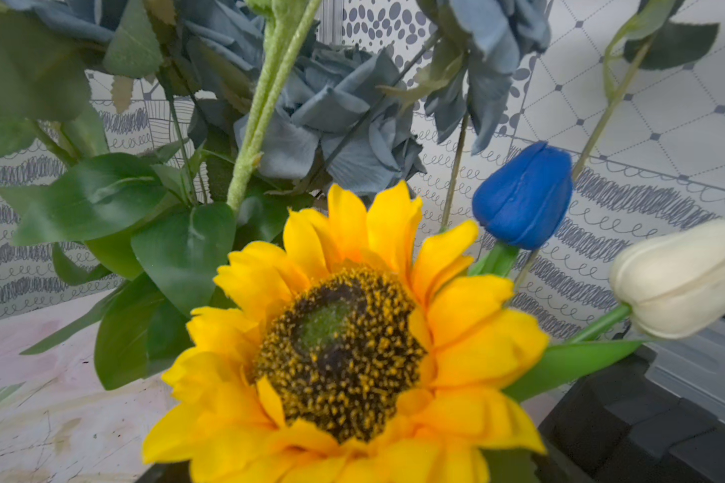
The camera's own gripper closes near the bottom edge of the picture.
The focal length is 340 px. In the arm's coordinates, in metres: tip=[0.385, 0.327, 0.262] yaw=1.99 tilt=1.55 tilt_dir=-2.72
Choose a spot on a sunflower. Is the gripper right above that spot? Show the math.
Sunflower: pixel (346, 365)
Going straight down, the gripper lands at: (355, 454)
Error right in the picture ≈ -0.005 m
Error up in the picture ≈ -0.002 m
Picture right, in the arm's axes = (cos(yaw), sin(yaw)) = (cos(1.99), sin(1.99)) = (-0.407, 0.913)
Picture up, in the arm's axes = (-sin(yaw), cos(yaw)) = (-0.913, -0.407)
Move = error right × picture right + error up × picture up = -0.005 × (-0.407, 0.913) + (-0.002) × (-0.913, -0.407) = (0.004, -0.004) m
Goal = tip + move = (0.385, 0.327) + (0.004, -0.004) = (0.389, 0.323) m
Length of the move = √(0.004² + (-0.004)²) = 0.006 m
Lined up (within 0.02 m)? 0.006 < 0.02, so yes
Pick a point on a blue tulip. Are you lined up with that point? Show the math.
Blue tulip: pixel (524, 195)
Going straight down, the gripper lands at: (355, 454)
Error right in the picture ≈ 0.063 m
Error up in the picture ≈ 0.074 m
Picture right, in the arm's axes = (cos(yaw), sin(yaw)) = (cos(1.99), sin(1.99)) = (-0.407, 0.913)
Picture up, in the arm's axes = (-sin(yaw), cos(yaw)) = (-0.913, -0.407)
Move = error right × picture right + error up × picture up = 0.063 × (-0.407, 0.913) + 0.074 × (-0.913, -0.407) = (-0.093, 0.027) m
Goal = tip + move = (0.385, 0.327) + (-0.093, 0.027) = (0.292, 0.354) m
Length of the move = √((-0.093)² + 0.027²) = 0.097 m
Lined up (within 0.02 m)? 0.097 ≥ 0.02, so no
